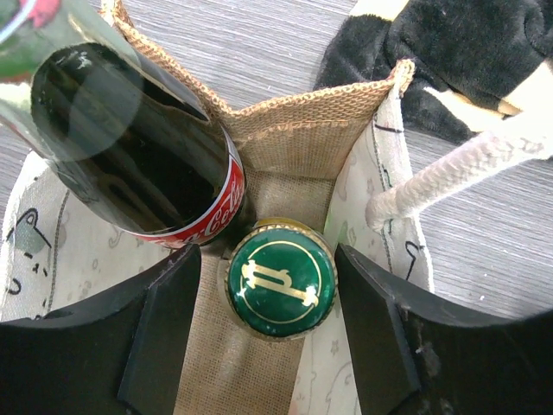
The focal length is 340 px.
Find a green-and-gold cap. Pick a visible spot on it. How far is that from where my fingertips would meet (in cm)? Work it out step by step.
Where the fingertips would meet: at (266, 252), depth ≈ 14.9 cm
Green-and-gold cap: at (281, 281), depth ≈ 7.6 cm
Forward = object depth - fingertip depth = 7.6 - 14.9 = -7.3 cm
Right of the fingertips ≈ 0.4 cm
Down from the fingertips ≈ -0.2 cm
Total distance = √(forward² + right² + down²) = √((-7.3)² + 0.4² + (-0.2)²) = 7.3 cm
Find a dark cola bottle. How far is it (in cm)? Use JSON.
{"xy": [122, 131], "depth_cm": 7.5}
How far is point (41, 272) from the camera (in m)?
0.129
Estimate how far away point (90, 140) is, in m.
0.072
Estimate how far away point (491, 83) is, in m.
0.239
